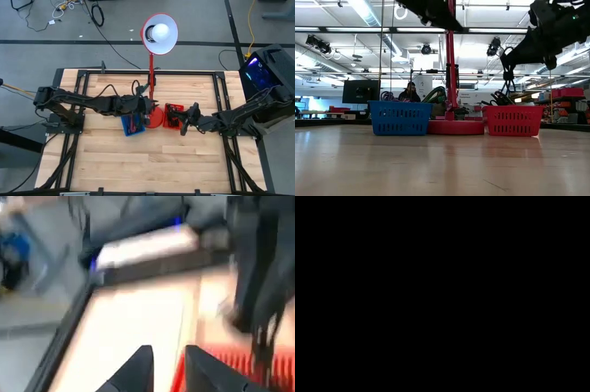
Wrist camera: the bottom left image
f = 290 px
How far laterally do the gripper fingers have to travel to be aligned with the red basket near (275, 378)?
13.0 centimetres right.

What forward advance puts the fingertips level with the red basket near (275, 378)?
~16.8 centimetres.

